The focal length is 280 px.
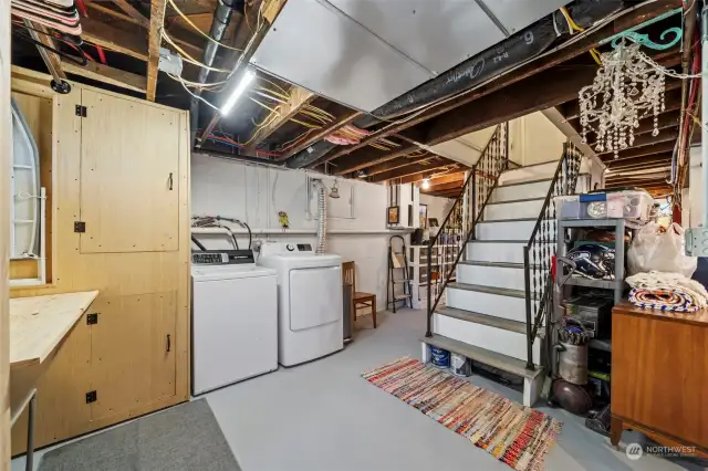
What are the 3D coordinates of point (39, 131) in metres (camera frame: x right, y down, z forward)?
(-2.17, -0.72, 1.96)

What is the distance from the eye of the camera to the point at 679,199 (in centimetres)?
423

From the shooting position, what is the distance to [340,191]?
4629mm

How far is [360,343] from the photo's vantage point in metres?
3.73

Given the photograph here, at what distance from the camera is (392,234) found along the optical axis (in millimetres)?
5562

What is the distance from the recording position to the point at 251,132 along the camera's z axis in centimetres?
318

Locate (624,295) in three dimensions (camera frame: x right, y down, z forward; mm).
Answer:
(2092, 466, 2203)

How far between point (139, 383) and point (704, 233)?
11.5 feet

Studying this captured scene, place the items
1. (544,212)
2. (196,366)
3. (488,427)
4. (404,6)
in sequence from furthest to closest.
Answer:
(544,212), (196,366), (488,427), (404,6)

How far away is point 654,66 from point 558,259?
1.35m

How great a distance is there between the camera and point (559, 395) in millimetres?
2246

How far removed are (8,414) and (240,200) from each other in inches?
120

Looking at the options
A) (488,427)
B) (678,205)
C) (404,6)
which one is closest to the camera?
(404,6)

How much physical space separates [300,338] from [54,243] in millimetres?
2145

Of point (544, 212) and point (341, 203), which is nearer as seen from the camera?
point (544, 212)

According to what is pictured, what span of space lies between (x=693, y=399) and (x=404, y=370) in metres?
1.97

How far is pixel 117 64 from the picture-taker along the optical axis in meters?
2.33

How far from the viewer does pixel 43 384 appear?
188 cm

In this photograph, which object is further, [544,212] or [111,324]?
[544,212]

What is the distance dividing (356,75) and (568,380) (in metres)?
2.73

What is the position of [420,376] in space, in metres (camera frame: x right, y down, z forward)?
(0.66, 1.39, 2.80)

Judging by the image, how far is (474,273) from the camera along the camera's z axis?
11.0 ft
